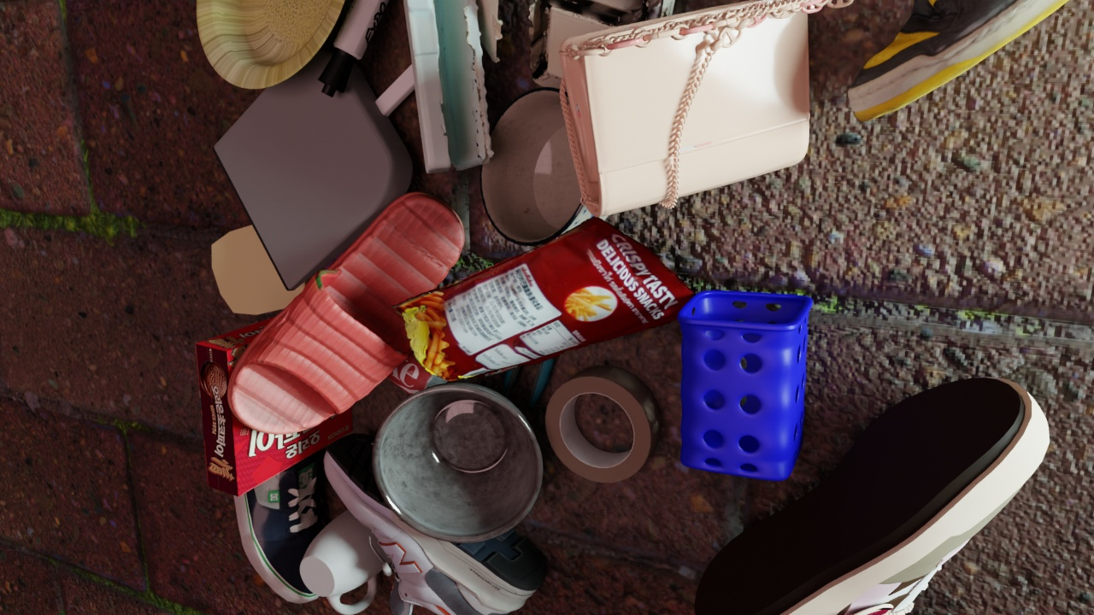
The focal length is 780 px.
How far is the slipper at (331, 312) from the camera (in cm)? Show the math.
Opposite edges: (458, 217), (248, 428)
Actual span across the view ≈ 24.5 cm
Span in pixels = √((458 − 248)² + (428 − 217)²) = 298 px
Depth = focal length × actual span / span in pixels = 780 × 24.5 / 298 = 64.1 cm
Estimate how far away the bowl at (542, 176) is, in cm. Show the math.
Opposite edges: (512, 103), (548, 241)
Actual span across the view ≈ 10.8 cm
Span in pixels = √((548 − 512)² + (241 − 103)²) = 143 px
Depth = focal length × actual span / span in pixels = 780 × 10.8 / 143 = 58.9 cm
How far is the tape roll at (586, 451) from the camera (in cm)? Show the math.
Opposite edges: (602, 366), (602, 483)
Actual span across the view ≈ 9.8 cm
Span in pixels = 483 − 366 = 117 px
Depth = focal length × actual span / span in pixels = 780 × 9.8 / 117 = 65.3 cm
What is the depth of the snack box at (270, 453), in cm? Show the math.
Opposite edges: (212, 487), (348, 410)
Actual span across the view ≈ 14.5 cm
Span in pixels = √((348 − 212)² + (487 − 410)²) = 156 px
Depth = focal length × actual span / span in pixels = 780 × 14.5 / 156 = 72.5 cm
